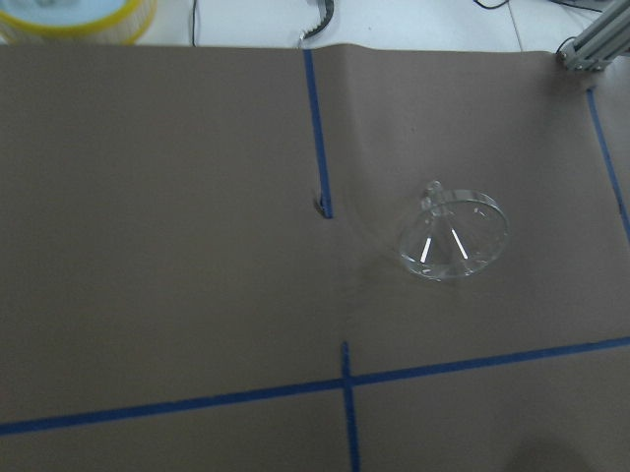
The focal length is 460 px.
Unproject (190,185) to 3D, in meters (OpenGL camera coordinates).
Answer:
(-0.130, 0.055, -0.477)

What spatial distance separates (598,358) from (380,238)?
0.950 ft

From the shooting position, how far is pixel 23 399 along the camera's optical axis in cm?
39.6

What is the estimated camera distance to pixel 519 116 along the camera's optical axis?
1.940 ft

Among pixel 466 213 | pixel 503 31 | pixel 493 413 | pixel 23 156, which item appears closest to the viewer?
pixel 23 156

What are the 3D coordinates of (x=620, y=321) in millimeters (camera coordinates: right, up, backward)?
(365, -100, -544)

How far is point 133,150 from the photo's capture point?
47.3cm

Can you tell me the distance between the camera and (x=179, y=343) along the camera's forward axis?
0.435 metres

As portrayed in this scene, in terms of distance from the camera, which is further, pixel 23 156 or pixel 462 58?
pixel 462 58

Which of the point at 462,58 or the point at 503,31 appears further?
the point at 503,31

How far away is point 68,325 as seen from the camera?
0.419 m

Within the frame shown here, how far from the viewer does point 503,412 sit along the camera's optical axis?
19.06 inches

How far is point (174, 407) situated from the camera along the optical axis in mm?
420

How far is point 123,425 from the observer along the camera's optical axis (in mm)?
407

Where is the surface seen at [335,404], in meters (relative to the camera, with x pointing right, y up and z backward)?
(0.020, -0.164, -0.450)

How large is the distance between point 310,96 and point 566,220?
34.9 centimetres

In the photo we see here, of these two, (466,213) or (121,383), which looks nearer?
(121,383)

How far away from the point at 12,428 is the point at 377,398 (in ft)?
1.083

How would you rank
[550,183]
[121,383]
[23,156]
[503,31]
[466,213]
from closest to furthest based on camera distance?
[121,383]
[23,156]
[466,213]
[550,183]
[503,31]

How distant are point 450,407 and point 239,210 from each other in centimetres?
30.0

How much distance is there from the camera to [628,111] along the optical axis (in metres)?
0.634

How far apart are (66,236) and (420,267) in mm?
365

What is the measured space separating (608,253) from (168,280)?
522 millimetres
